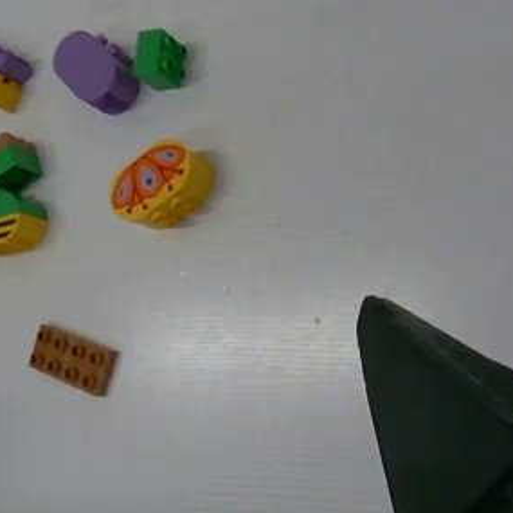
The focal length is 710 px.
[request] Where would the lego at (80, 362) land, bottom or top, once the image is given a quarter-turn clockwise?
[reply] Top
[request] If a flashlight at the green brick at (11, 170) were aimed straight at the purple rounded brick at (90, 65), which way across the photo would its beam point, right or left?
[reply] Right
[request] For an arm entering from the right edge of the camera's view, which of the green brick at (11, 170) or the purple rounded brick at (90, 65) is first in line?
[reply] The purple rounded brick
